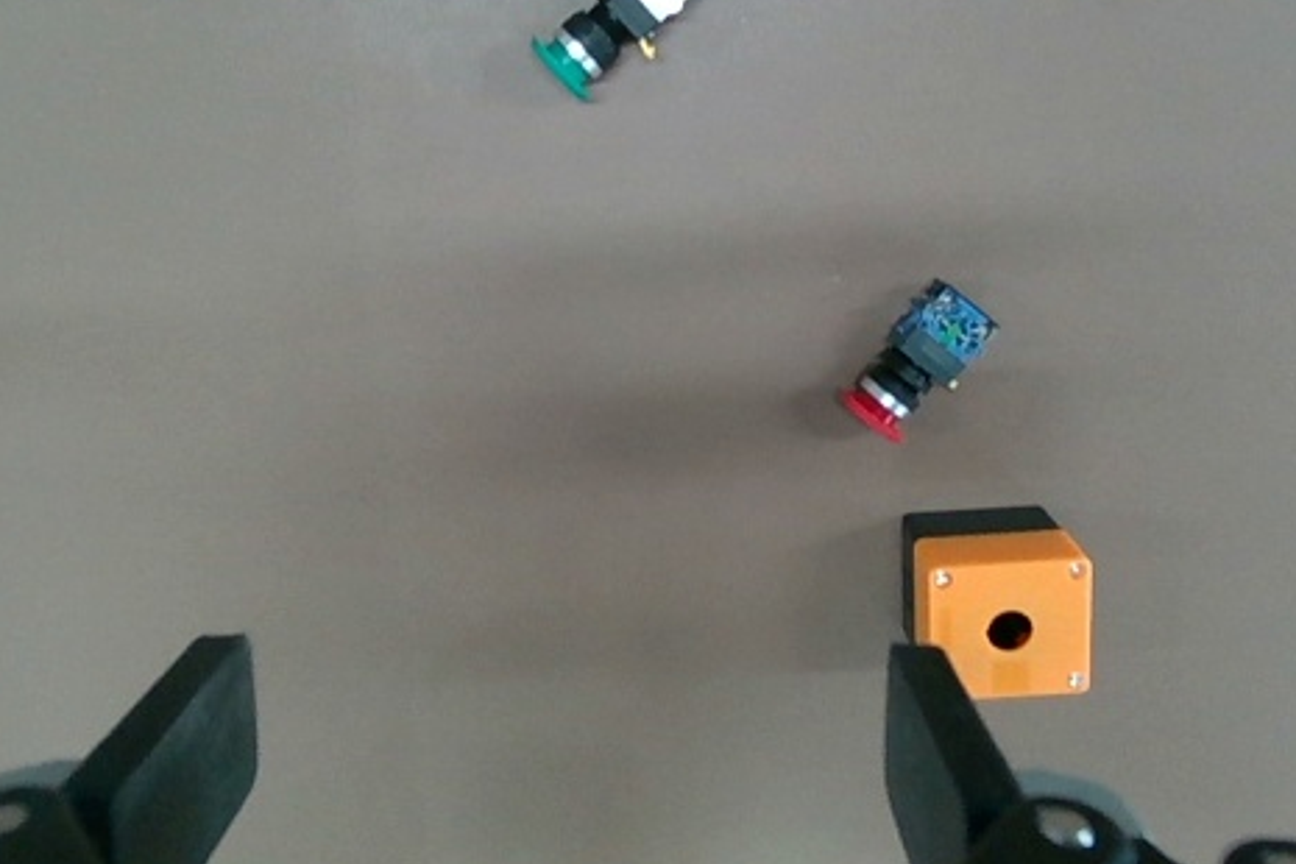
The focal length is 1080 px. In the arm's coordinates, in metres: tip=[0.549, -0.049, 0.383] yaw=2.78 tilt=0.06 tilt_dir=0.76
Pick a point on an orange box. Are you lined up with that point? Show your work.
Orange box: at (999, 583)
Where the gripper would land: (640, 265)
Offset right in the picture ≈ 0.168 m
Offset up in the picture ≈ -0.145 m
Picture right, in the arm's axes = (cos(yaw), sin(yaw)) = (cos(2.78), sin(2.78)) = (-0.935, 0.354)
Picture up, in the arm's axes = (-sin(yaw), cos(yaw)) = (-0.354, -0.935)
Move = offset right × picture right + offset up × picture up = 0.168 × (-0.935, 0.354) + (-0.145) × (-0.354, -0.935) = (-0.106, 0.195) m
Target = tip + move = (0.549, -0.049) + (-0.106, 0.195) = (0.443, 0.146) m
Length of the move = √((-0.106)² + 0.195²) = 0.222 m
Lined up (within 0.02 m)? 0.222 ≥ 0.02, so no
